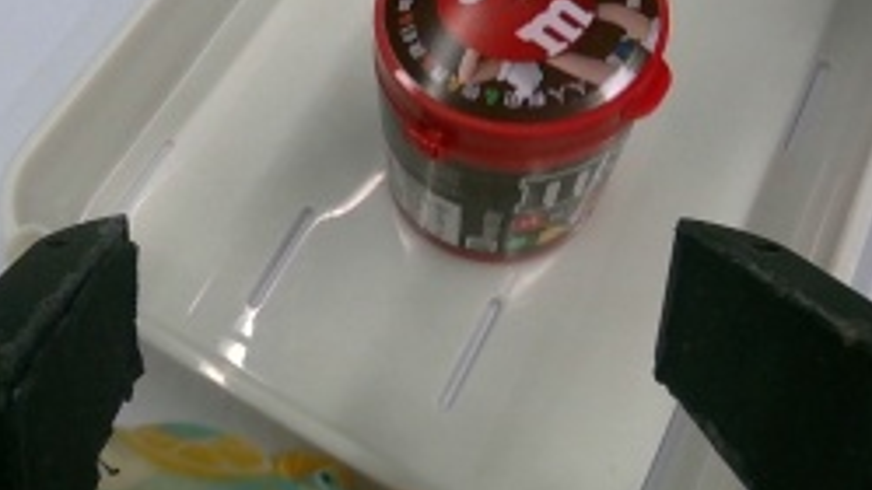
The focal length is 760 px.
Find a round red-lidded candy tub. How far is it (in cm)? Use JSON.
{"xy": [520, 8], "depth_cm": 16.7}
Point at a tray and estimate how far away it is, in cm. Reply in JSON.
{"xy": [460, 369], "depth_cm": 21.7}
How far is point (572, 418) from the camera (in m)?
0.207
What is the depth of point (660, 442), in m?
0.201
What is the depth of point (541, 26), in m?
0.165
